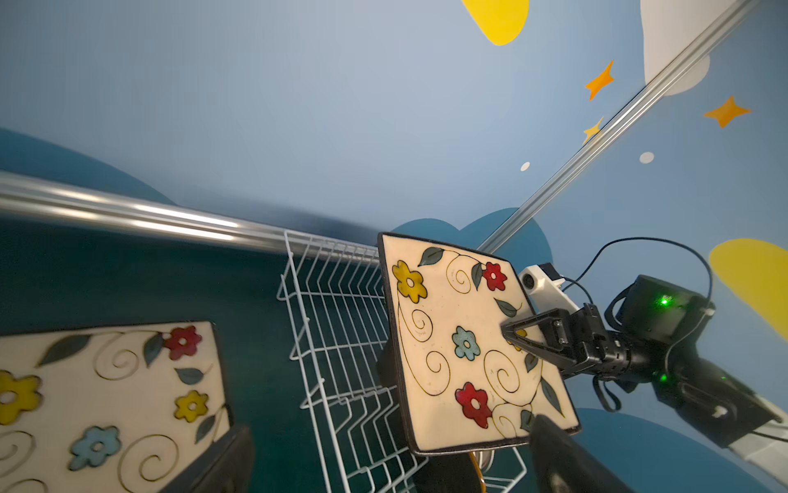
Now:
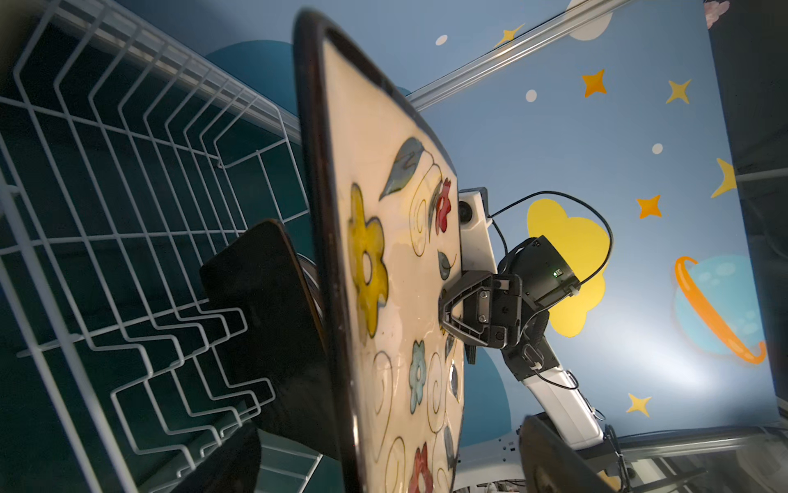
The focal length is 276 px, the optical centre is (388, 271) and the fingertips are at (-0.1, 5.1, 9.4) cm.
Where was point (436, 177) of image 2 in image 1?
[470, 261]
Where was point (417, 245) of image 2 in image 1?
[458, 287]
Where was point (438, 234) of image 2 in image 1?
[492, 290]
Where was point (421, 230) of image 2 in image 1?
[463, 282]
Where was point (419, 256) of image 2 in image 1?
[462, 293]
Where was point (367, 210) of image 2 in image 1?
[410, 268]
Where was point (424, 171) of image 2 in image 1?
[452, 258]
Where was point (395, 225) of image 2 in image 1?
[432, 276]
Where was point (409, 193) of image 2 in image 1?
[442, 266]
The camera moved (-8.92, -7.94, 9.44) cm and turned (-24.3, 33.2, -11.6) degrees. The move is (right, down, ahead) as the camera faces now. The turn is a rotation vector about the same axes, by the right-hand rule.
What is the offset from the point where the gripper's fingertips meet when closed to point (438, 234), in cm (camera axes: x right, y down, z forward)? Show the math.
In image 1: (492, 290)
Lens distortion: small
With the camera's turn undone = (492, 290) rotated by (24.3, -33.2, 11.6) degrees = (333, 172)
Disparity in x = 333 − 438 = -105 px
Pixels from centre = 333 − 388 = -55 px
Depth = (focal length × move right − pixels from centre × move ahead) ÷ disparity = (276 × (-8.92) − (-55) × 9.44) ÷ (-105) = (-2461.92 − (-519.2)) ÷ (-105) = -1942.72 ÷ (-105) = 18.5 cm
Right of the camera ≈ 3.3 cm
Down from the camera ≈ -2.3 cm
Offset = (right, down, depth) − fingertips = (3.3, -2.3, 18.5) − (-0.1, 5.1, 9.4) = (3.4, -7.4, 9.1) cm
Between the fingers? no
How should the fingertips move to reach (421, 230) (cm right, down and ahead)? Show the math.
In image 1: (463, 282)
Lens distortion: small
With the camera's turn undone = (463, 282) rotated by (24.3, -33.2, 11.6) degrees = (306, 155)
Disparity in x = 306 − 421 = -115 px
Pixels from centre = 306 − 388 = -82 px
Depth = (focal length × move right − pixels from centre × move ahead) ÷ disparity = (276 × (-8.92) − (-82) × 9.44) ÷ (-115) = (-2461.92 − (-774.08)) ÷ (-115) = -1687.84 ÷ (-115) = 14.7 cm
Right of the camera ≈ 1.8 cm
Down from the camera ≈ -2.0 cm
Offset = (right, down, depth) − fingertips = (1.8, -2.0, 14.7) − (-0.1, 5.1, 9.4) = (1.9, -7.1, 5.3) cm
Between the fingers? no
